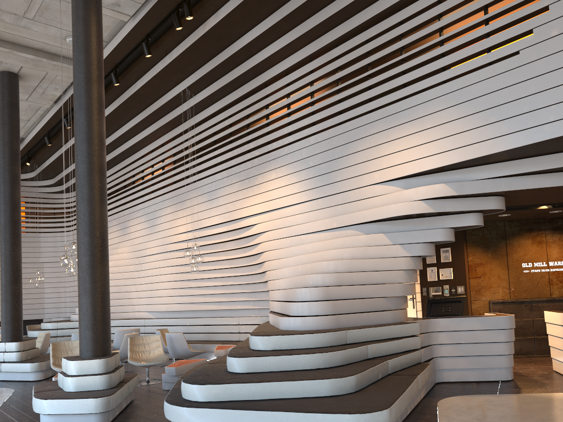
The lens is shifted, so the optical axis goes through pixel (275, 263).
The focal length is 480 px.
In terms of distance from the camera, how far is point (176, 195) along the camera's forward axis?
11.4 m

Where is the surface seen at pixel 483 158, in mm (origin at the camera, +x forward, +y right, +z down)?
(5866, 2506, -1270)

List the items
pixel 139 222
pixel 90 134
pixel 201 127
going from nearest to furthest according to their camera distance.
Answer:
pixel 90 134, pixel 201 127, pixel 139 222

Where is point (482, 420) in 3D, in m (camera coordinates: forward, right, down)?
(4.88, 2.08, 1.58)

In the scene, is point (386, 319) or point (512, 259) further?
point (512, 259)

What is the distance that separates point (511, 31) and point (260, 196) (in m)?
4.75

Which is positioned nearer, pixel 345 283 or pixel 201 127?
pixel 345 283

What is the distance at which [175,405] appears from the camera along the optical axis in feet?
15.1

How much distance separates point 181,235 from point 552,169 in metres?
7.70

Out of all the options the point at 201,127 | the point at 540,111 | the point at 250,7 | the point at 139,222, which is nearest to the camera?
the point at 540,111

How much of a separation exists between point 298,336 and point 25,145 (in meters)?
11.9

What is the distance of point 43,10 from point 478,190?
7284 mm

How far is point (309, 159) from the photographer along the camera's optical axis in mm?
7964

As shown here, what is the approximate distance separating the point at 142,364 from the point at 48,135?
8532 millimetres

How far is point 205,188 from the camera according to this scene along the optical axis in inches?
409

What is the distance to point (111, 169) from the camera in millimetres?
14648

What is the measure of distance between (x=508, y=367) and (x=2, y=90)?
1026 centimetres

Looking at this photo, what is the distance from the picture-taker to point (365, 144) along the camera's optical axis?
707 cm

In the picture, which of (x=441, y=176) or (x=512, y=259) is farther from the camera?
(x=512, y=259)

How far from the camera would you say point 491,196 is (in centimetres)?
644

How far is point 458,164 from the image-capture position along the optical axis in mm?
6076

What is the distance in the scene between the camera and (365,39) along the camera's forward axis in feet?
23.5

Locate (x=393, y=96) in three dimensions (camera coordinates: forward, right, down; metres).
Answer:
(6.71, 1.63, -2.31)
